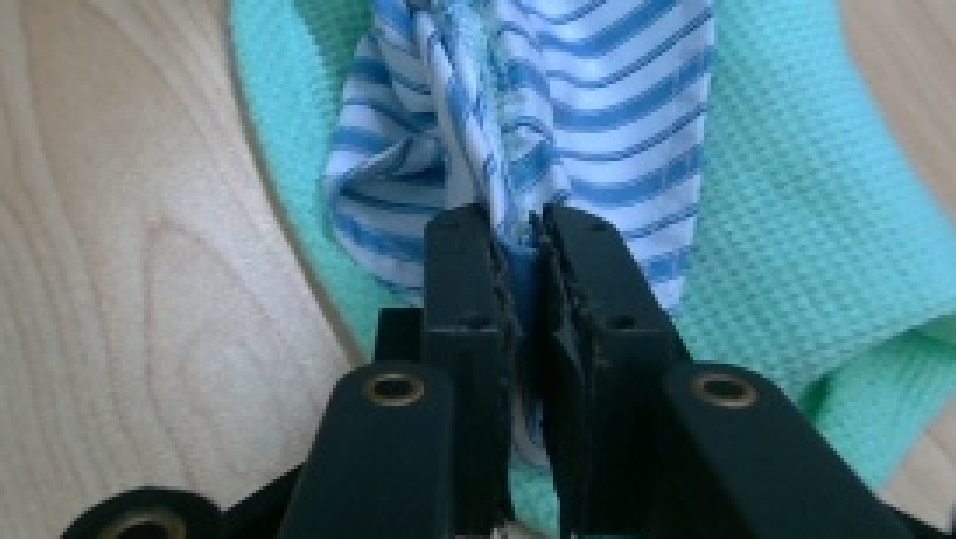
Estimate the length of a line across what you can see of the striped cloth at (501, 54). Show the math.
Actual size ~ 5.8 cm
Opposite edges: (355, 54), (712, 54)
Apparent size = 712 - 355 = 357 px
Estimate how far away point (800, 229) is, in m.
0.124
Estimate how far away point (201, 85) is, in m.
0.136
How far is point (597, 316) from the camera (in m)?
0.076
